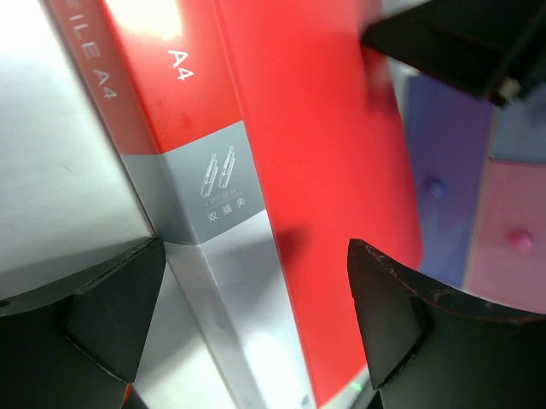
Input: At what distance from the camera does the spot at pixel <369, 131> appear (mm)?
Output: roughly 211 millimetres
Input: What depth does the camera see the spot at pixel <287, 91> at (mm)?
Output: roughly 155 millimetres
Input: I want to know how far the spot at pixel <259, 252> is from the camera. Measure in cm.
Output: roughly 14.9 centimetres
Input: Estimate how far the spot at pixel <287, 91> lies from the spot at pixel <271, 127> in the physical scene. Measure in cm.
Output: roughly 2.0 centimetres
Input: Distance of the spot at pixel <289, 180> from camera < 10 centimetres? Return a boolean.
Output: false
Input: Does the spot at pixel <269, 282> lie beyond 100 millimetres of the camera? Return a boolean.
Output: true
